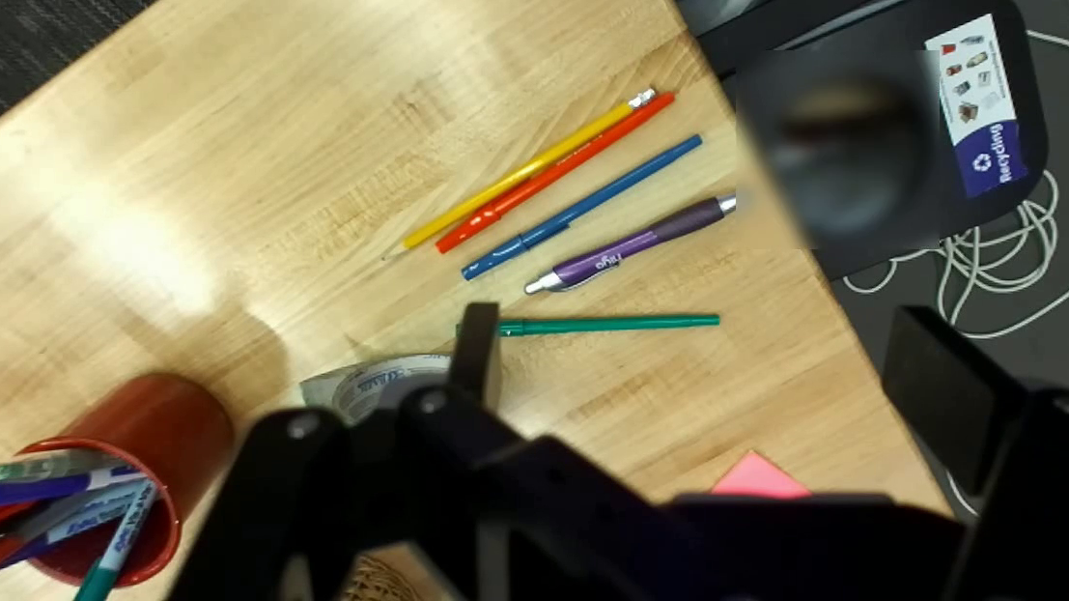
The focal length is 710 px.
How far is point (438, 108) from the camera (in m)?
0.38
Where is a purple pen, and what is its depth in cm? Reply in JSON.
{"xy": [704, 213], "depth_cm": 38.5}
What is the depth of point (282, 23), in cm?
36.3
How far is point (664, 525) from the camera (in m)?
0.08
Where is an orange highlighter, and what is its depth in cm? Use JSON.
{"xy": [490, 213], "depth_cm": 38.7}
